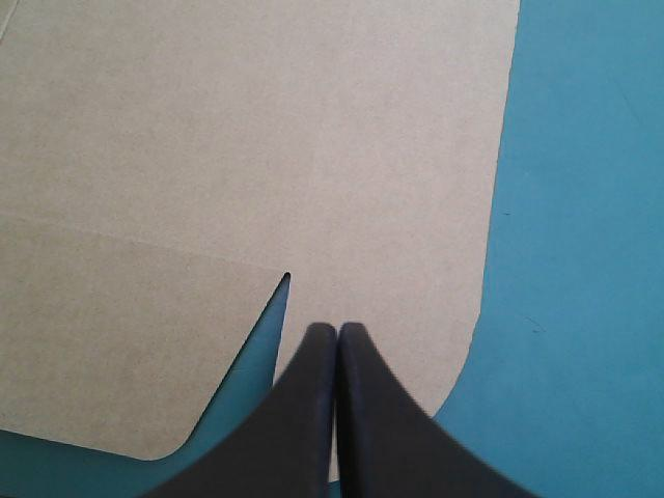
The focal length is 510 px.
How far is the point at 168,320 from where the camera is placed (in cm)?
26.0

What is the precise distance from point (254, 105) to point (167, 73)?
5.2 cm

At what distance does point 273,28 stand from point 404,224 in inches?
5.47

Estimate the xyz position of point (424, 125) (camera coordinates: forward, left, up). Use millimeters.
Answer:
(295, -54, 57)

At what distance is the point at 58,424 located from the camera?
0.801 ft

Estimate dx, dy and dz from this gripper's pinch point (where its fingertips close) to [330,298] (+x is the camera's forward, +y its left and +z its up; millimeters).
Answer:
(144, 1, -6)

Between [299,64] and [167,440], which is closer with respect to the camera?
[167,440]

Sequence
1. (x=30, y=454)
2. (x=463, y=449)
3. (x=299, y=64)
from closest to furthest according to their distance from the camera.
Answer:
(x=463, y=449) < (x=30, y=454) < (x=299, y=64)

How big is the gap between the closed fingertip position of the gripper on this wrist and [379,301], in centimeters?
14.8

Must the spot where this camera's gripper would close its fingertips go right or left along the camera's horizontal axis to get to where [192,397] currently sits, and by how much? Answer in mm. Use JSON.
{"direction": "left", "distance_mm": 69}

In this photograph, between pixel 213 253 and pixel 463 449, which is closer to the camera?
pixel 463 449

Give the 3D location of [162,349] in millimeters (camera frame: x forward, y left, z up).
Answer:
(256, 84, -62)

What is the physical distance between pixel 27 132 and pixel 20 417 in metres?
0.146

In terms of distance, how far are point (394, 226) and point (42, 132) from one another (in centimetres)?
19.7

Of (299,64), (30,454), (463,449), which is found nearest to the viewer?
(463,449)

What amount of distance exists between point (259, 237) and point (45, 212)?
0.111m

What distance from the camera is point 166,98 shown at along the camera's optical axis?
0.287 metres

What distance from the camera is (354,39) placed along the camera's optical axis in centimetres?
30.5

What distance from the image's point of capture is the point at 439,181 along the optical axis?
0.287 m

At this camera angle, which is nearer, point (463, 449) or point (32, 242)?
point (463, 449)

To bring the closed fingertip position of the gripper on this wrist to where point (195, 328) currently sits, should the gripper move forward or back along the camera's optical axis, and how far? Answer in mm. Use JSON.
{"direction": "forward", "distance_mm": 137}

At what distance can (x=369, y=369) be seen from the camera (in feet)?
0.311

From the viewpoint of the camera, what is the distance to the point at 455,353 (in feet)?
0.869

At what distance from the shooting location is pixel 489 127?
297 mm

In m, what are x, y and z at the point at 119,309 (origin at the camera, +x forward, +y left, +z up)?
(0.259, 0.106, -0.043)

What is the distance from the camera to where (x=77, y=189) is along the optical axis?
272mm

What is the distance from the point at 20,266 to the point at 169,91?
0.119 metres
